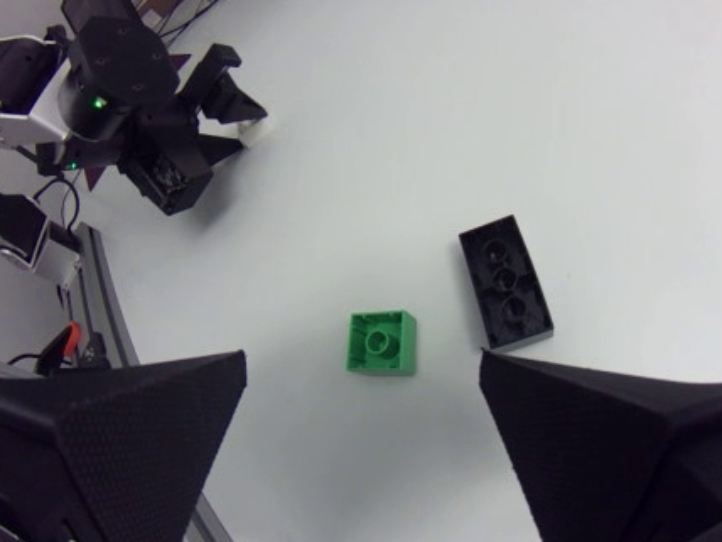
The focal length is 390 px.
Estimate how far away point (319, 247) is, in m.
0.267
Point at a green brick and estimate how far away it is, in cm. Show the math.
Pixel: (380, 355)
Edge pixels: (380, 374), (382, 313)
Size in pixels = √((382 − 380)² + (374 − 313)²) = 61 px
True size ≈ 3.3 cm
Distance from the camera = focal length × true size ÷ size in pixels = 390 × 3.3 ÷ 61 = 21.1 cm
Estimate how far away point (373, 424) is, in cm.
19.9
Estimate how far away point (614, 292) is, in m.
0.167
